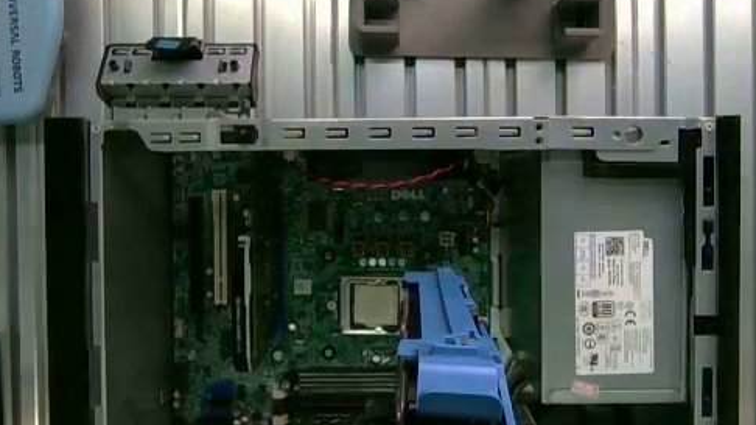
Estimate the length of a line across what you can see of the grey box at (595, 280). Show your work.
Real size ~ 12.2 cm
Opposite edges: (595, 176), (595, 402)
Apparent size = 402 - 176 = 226 px
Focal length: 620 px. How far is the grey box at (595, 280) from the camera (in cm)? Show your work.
Distance = focal length * real size / apparent size = 620 * 12.2 / 226 = 33.5 cm
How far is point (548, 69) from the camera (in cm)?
48.5
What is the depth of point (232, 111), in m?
0.36
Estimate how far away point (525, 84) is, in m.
0.48
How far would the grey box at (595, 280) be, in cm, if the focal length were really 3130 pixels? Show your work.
Distance = focal length * real size / apparent size = 3130 * 12.2 / 226 = 169.0 cm
